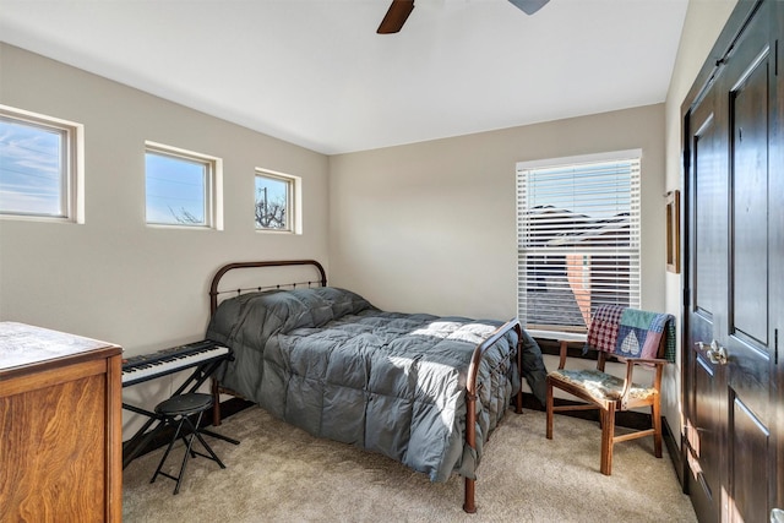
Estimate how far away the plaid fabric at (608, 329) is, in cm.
281.2
